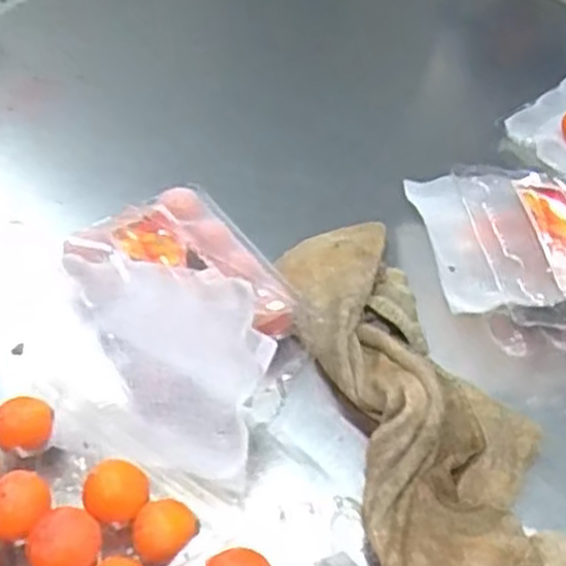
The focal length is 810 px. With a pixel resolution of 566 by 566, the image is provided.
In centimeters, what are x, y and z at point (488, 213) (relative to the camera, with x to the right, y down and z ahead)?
(18.6, -6.2, 71.3)

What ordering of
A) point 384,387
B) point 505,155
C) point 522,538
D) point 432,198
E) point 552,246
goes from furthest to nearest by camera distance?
point 505,155 → point 432,198 → point 552,246 → point 384,387 → point 522,538

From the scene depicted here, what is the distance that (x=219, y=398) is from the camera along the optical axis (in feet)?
1.98

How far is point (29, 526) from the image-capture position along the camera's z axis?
560 mm

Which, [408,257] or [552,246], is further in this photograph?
[408,257]

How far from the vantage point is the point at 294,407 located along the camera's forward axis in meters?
0.67

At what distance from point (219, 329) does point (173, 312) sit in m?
0.04

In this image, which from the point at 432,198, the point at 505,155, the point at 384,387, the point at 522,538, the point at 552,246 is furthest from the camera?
the point at 505,155

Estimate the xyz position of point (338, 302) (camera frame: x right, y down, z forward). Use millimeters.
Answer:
(47, 16, 668)

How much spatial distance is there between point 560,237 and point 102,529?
44.6cm

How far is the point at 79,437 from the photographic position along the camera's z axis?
0.63m

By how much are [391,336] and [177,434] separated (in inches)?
7.54

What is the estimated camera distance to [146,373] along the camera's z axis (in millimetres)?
628

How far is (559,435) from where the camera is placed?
69.8 centimetres

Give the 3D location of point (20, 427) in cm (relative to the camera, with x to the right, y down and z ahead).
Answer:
(-19.0, 10.4, 61.2)

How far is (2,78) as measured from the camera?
103.1 cm

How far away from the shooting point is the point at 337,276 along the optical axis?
0.69m

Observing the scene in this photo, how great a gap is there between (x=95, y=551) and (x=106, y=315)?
169mm

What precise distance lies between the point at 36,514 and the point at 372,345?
0.932 ft

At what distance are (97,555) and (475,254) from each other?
0.39 metres

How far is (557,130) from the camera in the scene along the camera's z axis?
889 millimetres

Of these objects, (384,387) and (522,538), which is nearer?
(522,538)

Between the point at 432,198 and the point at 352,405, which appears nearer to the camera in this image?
the point at 352,405
